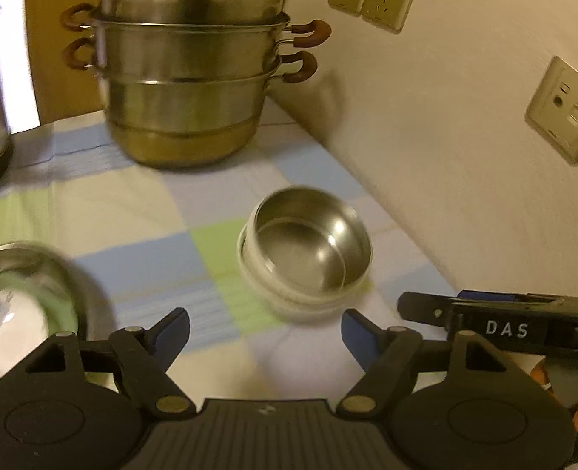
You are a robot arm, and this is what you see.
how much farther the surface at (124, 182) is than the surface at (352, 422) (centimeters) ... 34.2
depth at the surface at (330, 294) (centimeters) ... 26.1
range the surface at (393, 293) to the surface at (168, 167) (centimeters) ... 35.0
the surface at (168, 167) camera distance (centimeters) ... 42.6
